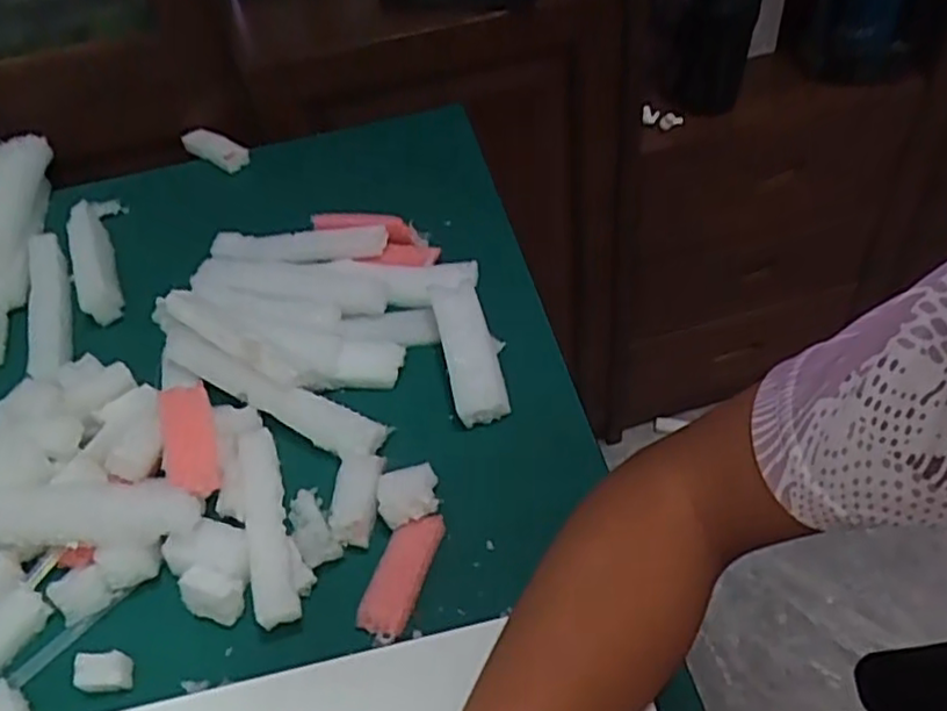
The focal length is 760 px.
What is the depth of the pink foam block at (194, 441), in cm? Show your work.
Endpoints: (182, 387), (196, 496)
Real size ≈ 6.6 cm
Size in the image = √((196 - 182)² + (496 - 387)²) = 110 px
Distance from the camera = focal length × real size / size in the image = 760 × 6.6 / 110 = 45.6 cm
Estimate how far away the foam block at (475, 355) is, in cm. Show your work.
Endpoints: (456, 286), (487, 424)
Real size ≈ 9.4 cm
Size in the image = √((487 - 456)² + (424 - 286)²) = 141 px
Distance from the camera = focal length × real size / size in the image = 760 × 9.4 / 141 = 50.7 cm
